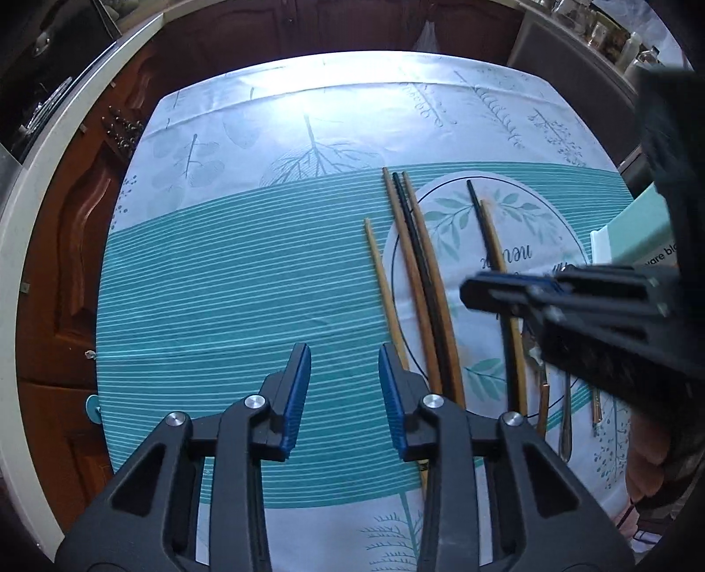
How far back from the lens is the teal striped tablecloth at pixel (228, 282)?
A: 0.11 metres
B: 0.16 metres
B
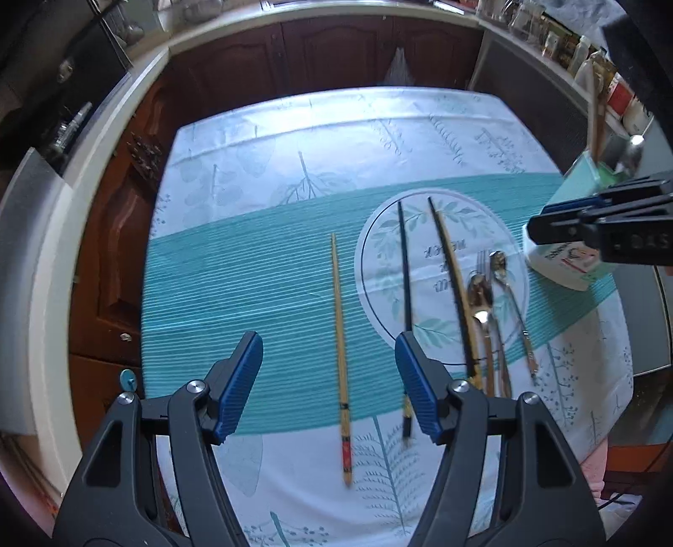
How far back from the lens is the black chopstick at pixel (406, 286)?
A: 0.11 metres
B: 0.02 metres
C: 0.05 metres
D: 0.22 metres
D
